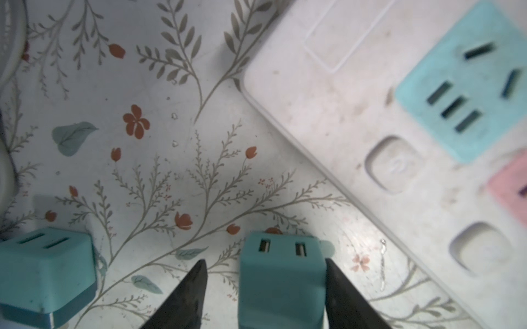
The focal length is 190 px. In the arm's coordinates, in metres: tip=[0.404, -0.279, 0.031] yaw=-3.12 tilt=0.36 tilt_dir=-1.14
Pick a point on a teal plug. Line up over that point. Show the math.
Teal plug: at (280, 279)
Where the gripper would land: (262, 271)
Offset right in the image ≈ 0.010 m
Offset up in the image ≈ 0.006 m (measured parallel to the ground, though from here the point appears below the landing spot)
Image right, in the arm's axes = (cos(yaw), sin(yaw)) = (cos(-3.12), sin(-3.12)) = (-1.000, -0.022)
Image up, in the arm's axes = (-sin(yaw), cos(yaw)) = (0.022, -1.000)
Move = offset right × image right + offset up × image up = 0.010 × (-1.000, -0.022) + 0.006 × (0.022, -1.000) = (-0.010, -0.006) m
New position = tip + move = (0.404, -0.279) + (-0.010, -0.006) = (0.394, -0.285) m
Length of the move = √((-0.010)² + (-0.006)²) = 0.012 m
Lined up before the move (within 0.02 m)? 0.012 < 0.02, so yes
